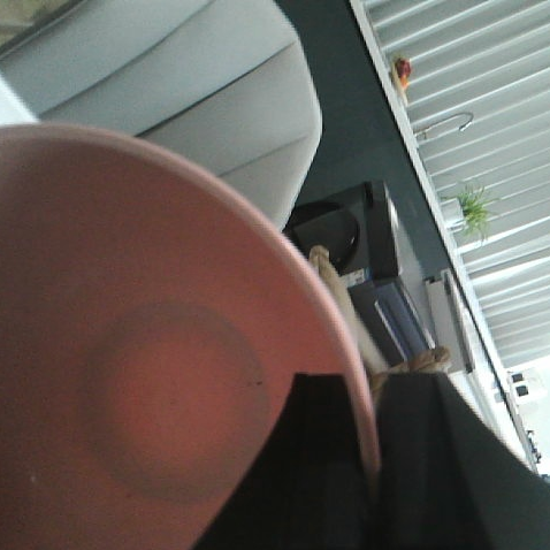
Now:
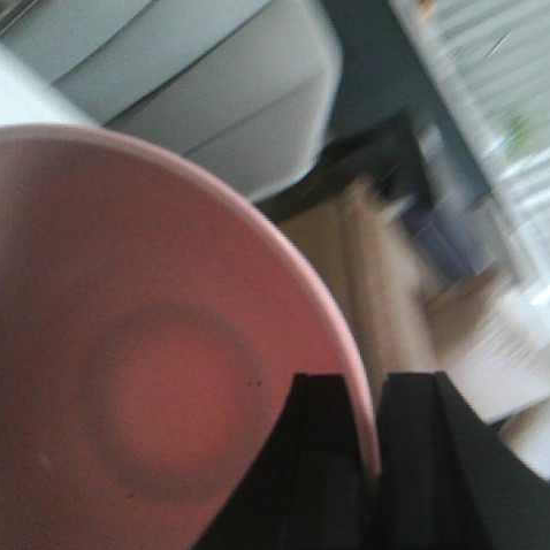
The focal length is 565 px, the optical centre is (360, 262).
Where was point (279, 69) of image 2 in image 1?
[268, 126]
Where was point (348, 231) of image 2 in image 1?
hidden
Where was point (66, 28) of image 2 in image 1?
[65, 60]
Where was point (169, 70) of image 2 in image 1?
[160, 114]
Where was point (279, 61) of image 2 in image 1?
[269, 118]
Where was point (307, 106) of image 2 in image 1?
[293, 163]
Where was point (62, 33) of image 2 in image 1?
[61, 65]
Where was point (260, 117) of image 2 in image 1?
[245, 169]
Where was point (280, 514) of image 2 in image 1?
on the gripper
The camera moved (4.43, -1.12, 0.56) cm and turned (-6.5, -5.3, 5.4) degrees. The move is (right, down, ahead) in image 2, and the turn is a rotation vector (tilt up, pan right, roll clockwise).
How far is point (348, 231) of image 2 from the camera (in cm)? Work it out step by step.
In image 1: hidden, so can't triangulate
Estimated depth: about 154.9 cm
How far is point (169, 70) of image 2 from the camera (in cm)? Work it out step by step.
In image 1: (160, 114)
Lens distortion: small
With the camera's turn undone = (160, 114) rotated by (6.5, 5.3, -5.4) degrees = (195, 66)
Shift in x = 195 - 169 = 26 px
Pixels from centre = 195 - 360 = -165 px
Depth = (focal length * move right - pixels from centre * move ahead) / shift = (565 * 4.43 - (-165) * 0.56) / 26 = (2502.95 - (-92.4)) / 26 = 2595.35 / 26 = 99.8 cm
